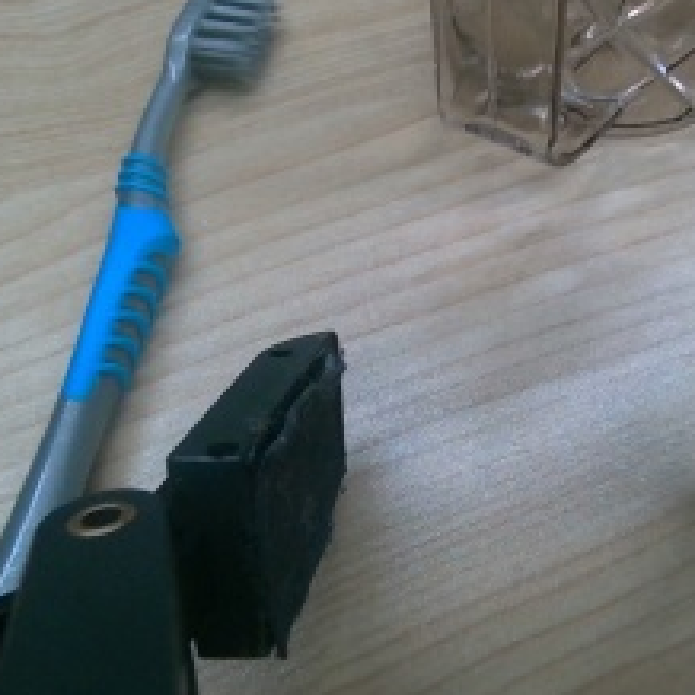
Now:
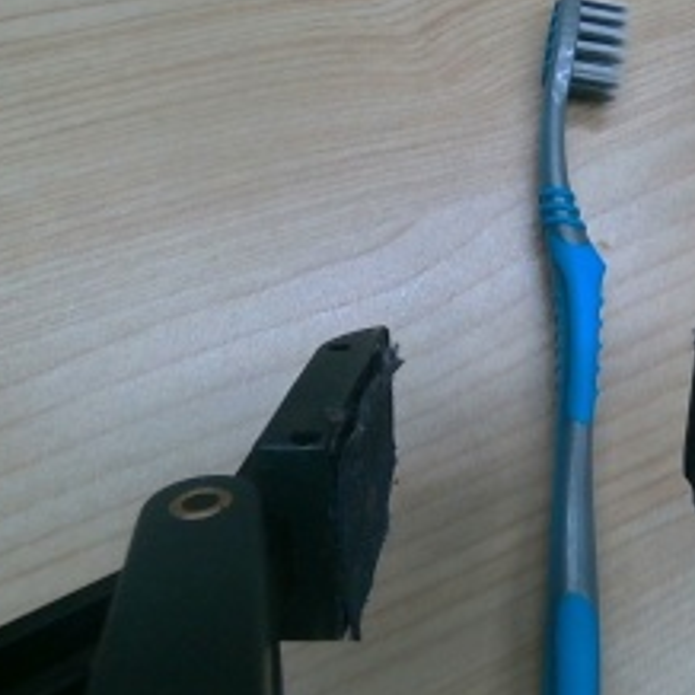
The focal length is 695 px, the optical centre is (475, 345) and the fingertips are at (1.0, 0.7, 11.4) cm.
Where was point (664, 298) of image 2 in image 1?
[264, 277]
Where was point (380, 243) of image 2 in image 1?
out of view
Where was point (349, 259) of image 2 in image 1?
out of view
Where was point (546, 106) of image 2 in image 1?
[161, 82]
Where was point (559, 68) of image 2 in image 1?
[180, 45]
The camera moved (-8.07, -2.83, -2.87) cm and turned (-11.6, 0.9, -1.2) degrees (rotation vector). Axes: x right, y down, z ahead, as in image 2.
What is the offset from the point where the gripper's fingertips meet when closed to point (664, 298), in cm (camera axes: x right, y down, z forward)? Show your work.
Match in image 1: (264, 277)
Lens distortion: small
With the camera's turn undone = (264, 277) rotated by (11.6, -0.9, 1.2) degrees = (246, 124)
Shift in x = 246 - 664 = -418 px
Pixels from centre = 246 - 475 = -229 px
Depth = (focal length * move right - pixels from centre * move ahead) / shift = (695 * (-8.07) - (-229) * (-2.87)) / (-418) = (-5608.65 - 657.23) / (-418) = -6265.88 / (-418) = 15.0 cm
Right of the camera = (x - centre x) * depth / focal length = (664 - 475) * 15.0 / 695 = 4.1 cm
Down from the camera = (y - centre y) * depth / focal length = (298 - 345) * 15.0 / 695 = -1.0 cm
Offset = (right, down, depth) - fingertips = (4.1, -1.0, 15.0) - (1.0, 0.7, 11.4) = (3.1, -1.7, 3.6) cm
Would the fingertips close on that exact spot? no
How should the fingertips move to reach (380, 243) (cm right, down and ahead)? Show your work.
Match in image 1: out of view, so can't triangulate
Depth: about 15.0 cm
Right of the camera = (x - centre x) * depth / focal length = (380 - 475) * 15.0 / 695 = -2.1 cm
Down from the camera = (y - centre y) * depth / focal length = (243 - 345) * 15.0 / 695 = -2.2 cm
Offset = (right, down, depth) - fingertips = (-2.1, -2.2, 15.0) - (1.0, 0.7, 11.4) = (-3.1, -2.9, 3.6) cm
Would the fingertips close on that exact spot? no
